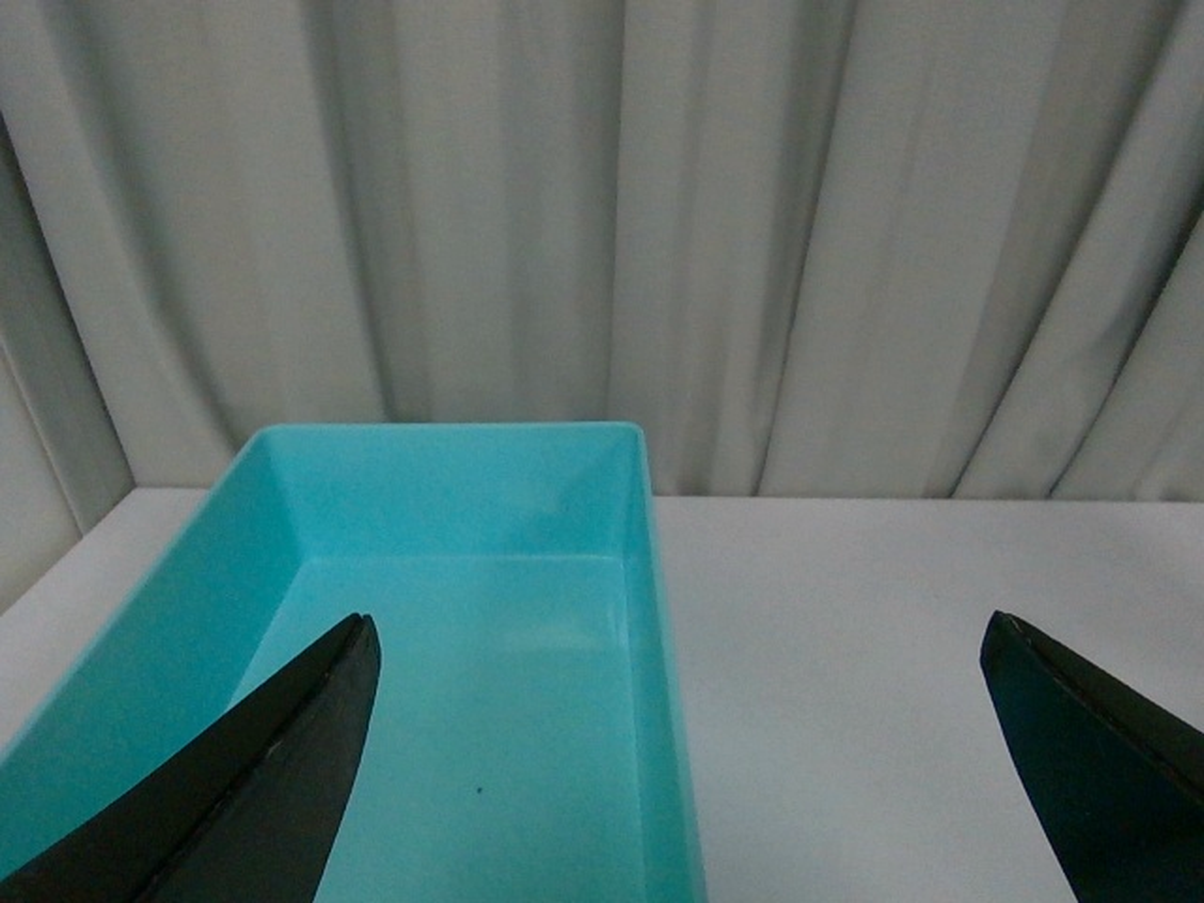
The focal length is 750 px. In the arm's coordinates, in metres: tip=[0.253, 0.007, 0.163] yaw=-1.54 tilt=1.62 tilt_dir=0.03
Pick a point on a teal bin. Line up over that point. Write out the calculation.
Teal bin: at (452, 501)
Spot straight below the gripper: below the image
Error right in the image ~ -0.102 m
Error up in the image ~ 0.344 m
Image right, in the arm's axes = (cos(yaw), sin(yaw)) = (cos(-1.54), sin(-1.54)) = (0.031, -1.000)
Image up, in the arm's axes = (-sin(yaw), cos(yaw)) = (1.000, 0.031)
Move = error right * image right + error up * image up = -0.102 * (0.031, -1.000) + 0.344 * (1.000, 0.031) = (0.341, 0.113) m
New position = tip + move = (0.253, 0.007) + (0.341, 0.113) = (0.594, 0.120) m
Distance to move = sqrt(0.341**2 + 0.113**2) = 0.359 m
Lined up to begin with (within 0.02 m)? 0.359 >= 0.02, so no
